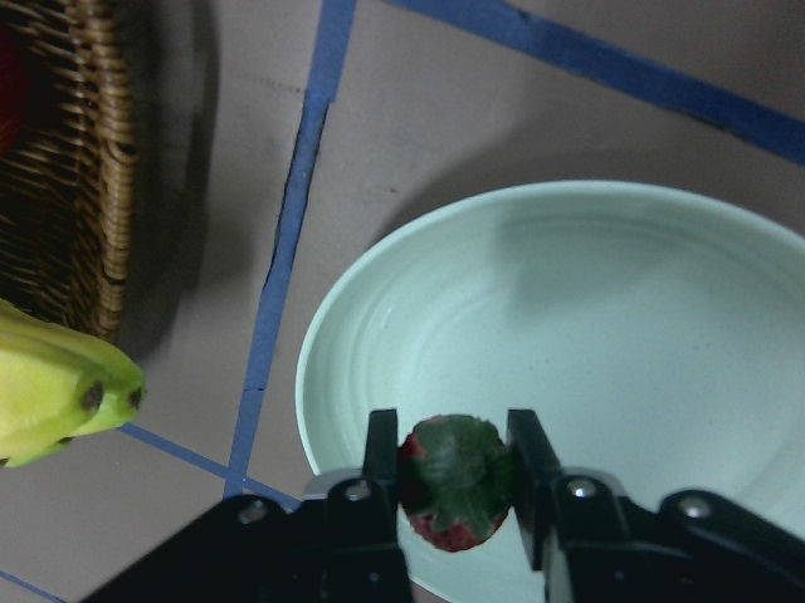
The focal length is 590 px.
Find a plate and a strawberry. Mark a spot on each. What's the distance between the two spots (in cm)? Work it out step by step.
Plate: at (630, 310), depth ~ 18.0 cm
Strawberry: at (454, 461), depth ~ 13.1 cm
Difference across the image ~ 6.6 cm
Depth difference = 18.0 - 13.1 = 4.9 cm
Distance = sqrt(difference across the image**2 + depth difference**2) = sqrt(6.6**2 + 4.9**2) = 8.2 cm
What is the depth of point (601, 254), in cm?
17.0
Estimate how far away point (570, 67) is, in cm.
15.7
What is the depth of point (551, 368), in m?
0.200
